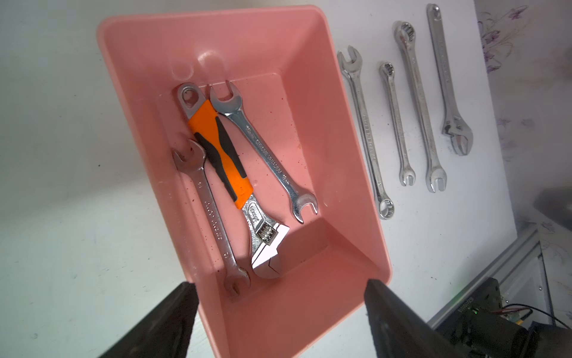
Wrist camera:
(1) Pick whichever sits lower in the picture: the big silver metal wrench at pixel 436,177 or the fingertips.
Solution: the fingertips
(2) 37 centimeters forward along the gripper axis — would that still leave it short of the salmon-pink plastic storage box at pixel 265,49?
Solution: no
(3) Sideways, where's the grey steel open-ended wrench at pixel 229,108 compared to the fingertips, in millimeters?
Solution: left by 55 millimeters
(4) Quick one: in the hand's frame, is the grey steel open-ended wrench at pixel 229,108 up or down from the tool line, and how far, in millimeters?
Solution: up by 53 millimeters
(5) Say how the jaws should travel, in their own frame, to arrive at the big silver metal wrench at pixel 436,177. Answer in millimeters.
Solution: right by 258 millimeters, then down by 64 millimeters, then forward by 238 millimeters
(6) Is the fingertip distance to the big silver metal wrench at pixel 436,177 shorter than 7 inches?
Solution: no
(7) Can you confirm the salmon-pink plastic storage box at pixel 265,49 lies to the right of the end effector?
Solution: no
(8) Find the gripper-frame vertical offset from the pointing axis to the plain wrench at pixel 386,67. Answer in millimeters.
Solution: up by 89 millimeters
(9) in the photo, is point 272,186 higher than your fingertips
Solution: yes
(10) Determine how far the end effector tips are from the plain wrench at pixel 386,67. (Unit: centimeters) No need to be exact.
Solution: 33 centimeters
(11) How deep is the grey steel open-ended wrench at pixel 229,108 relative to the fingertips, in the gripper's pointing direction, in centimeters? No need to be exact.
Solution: 15 centimeters
